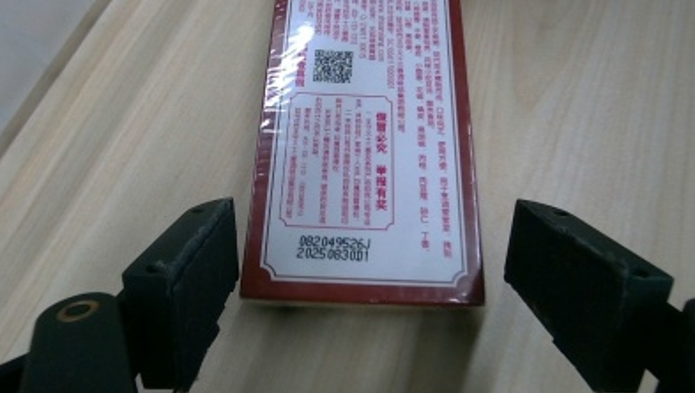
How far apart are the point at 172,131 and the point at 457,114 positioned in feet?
0.307

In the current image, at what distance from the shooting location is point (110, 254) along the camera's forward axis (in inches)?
4.56

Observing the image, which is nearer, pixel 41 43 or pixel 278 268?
pixel 278 268

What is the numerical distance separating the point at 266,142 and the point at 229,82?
0.161ft

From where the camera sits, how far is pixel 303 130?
0.342ft

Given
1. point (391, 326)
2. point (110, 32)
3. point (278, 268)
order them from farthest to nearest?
point (110, 32)
point (391, 326)
point (278, 268)

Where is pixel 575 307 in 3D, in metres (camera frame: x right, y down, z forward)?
(0.043, 0.021, 0.073)

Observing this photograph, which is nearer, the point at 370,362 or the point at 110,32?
the point at 370,362

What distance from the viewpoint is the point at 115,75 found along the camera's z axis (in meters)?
0.137

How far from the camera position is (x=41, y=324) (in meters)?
0.055

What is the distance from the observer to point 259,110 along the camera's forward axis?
13.5 cm

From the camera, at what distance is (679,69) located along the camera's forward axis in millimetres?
150

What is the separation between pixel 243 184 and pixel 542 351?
10.5 cm

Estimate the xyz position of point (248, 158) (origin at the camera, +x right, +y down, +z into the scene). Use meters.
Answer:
(-0.033, -0.013, 0.129)

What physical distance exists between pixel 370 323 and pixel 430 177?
47 mm

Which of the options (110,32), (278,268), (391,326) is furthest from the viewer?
(110,32)

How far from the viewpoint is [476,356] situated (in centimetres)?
11.2

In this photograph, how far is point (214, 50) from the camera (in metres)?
0.142

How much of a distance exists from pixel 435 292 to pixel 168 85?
0.377 feet

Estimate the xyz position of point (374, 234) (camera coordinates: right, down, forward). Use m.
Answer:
(0.007, 0.009, 0.095)

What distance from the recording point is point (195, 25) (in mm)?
146

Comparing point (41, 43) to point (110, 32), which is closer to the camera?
point (41, 43)

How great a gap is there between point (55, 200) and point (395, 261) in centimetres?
11.0
